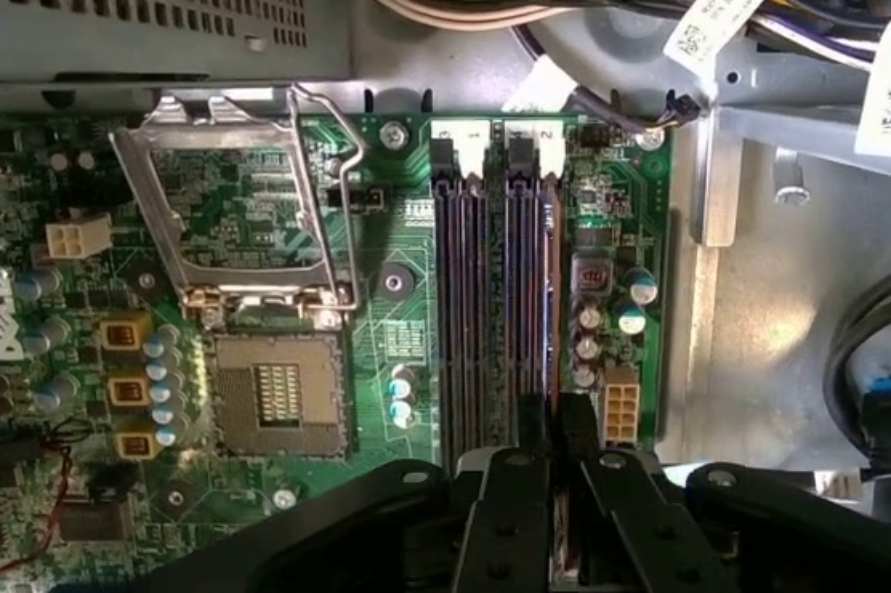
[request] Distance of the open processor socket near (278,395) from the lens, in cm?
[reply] 19.8
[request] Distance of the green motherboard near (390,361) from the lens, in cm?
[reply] 19.6
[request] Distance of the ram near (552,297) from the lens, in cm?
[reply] 18.4
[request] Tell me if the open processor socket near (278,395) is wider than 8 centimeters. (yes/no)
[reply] no
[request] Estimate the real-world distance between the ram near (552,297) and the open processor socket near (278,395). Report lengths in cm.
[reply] 9.2
